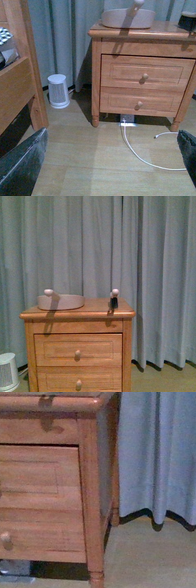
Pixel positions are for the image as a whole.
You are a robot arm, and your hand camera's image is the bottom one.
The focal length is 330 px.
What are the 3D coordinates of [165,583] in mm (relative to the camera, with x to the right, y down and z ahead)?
(190, 265, 897)

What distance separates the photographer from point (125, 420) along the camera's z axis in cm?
95.3

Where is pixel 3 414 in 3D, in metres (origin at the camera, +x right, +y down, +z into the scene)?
(-0.179, -0.143, 0.673)

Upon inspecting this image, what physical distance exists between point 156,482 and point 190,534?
258 mm

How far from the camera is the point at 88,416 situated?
0.640 m

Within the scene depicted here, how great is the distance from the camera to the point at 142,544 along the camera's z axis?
107.7 centimetres

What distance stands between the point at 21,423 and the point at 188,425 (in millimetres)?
477

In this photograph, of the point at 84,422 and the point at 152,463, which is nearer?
the point at 84,422

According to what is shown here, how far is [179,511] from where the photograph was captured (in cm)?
104.3

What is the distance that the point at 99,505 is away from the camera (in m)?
0.721

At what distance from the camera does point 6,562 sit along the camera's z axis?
0.956 m

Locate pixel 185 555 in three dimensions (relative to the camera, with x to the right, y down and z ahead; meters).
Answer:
(0.279, 0.207, 1.007)

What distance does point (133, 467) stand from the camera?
3.287 ft

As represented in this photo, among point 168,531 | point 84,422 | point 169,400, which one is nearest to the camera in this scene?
point 84,422

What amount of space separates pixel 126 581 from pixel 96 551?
7.98 inches

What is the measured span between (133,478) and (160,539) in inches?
9.59

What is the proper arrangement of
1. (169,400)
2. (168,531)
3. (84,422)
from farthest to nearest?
1. (168,531)
2. (169,400)
3. (84,422)

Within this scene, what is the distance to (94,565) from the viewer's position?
78.9cm

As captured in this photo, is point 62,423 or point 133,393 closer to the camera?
point 62,423

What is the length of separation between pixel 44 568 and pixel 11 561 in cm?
9.8

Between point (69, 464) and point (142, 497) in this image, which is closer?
point (69, 464)

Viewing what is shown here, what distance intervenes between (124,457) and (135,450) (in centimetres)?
3.7

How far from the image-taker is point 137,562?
992 millimetres
